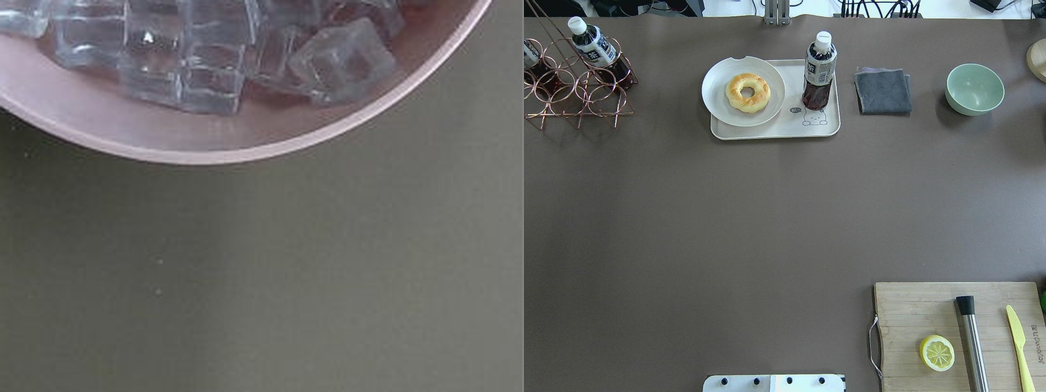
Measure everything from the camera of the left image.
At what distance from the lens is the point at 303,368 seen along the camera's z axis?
0.36m

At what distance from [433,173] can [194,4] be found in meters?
0.12

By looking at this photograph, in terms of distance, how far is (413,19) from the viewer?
0.949ft

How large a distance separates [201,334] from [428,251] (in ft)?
0.32

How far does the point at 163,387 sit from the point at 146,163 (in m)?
0.09

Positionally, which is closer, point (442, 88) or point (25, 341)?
point (442, 88)

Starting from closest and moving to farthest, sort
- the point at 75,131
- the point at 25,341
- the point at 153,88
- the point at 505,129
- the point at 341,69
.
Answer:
1. the point at 75,131
2. the point at 341,69
3. the point at 153,88
4. the point at 505,129
5. the point at 25,341

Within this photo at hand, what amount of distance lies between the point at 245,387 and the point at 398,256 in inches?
3.14

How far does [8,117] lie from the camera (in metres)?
0.36

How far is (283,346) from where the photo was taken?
14.04 inches

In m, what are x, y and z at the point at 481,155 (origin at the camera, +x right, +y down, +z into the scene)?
(0.087, -0.016, 0.344)

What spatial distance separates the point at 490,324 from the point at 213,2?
0.547 ft

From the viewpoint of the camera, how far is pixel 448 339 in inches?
13.78

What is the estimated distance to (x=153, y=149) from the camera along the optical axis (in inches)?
10.21

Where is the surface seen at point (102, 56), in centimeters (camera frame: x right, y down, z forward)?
(-5.3, -4.7, 30.5)

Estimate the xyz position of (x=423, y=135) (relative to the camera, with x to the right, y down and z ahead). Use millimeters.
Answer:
(64, -24, 345)

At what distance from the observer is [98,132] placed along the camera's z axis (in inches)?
10.49

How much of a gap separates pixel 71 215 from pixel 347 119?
0.15 m

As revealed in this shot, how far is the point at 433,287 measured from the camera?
349 mm

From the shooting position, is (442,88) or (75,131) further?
(442,88)

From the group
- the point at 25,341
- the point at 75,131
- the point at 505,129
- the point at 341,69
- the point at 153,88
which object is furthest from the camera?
the point at 25,341

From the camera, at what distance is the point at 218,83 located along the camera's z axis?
303mm

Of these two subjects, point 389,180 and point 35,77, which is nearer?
point 35,77
